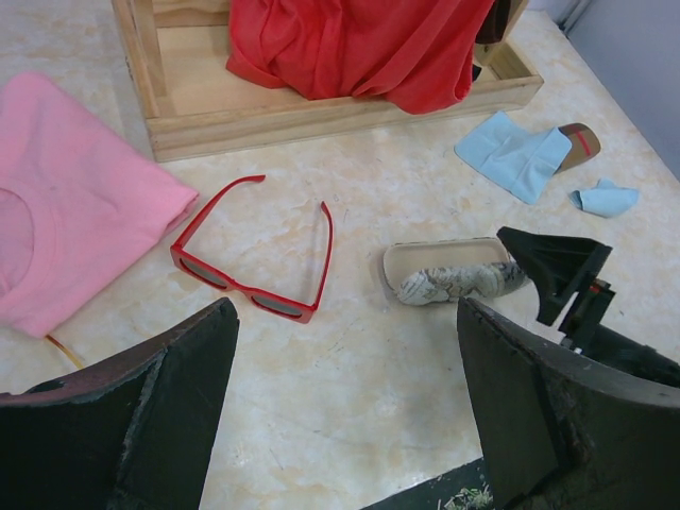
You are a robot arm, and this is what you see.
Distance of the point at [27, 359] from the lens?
~33.9 centimeters.

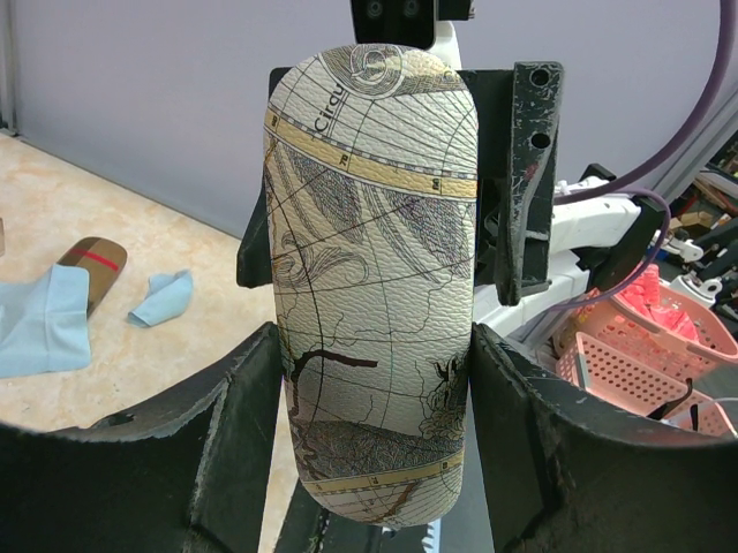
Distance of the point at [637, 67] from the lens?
~60.1 centimeters.

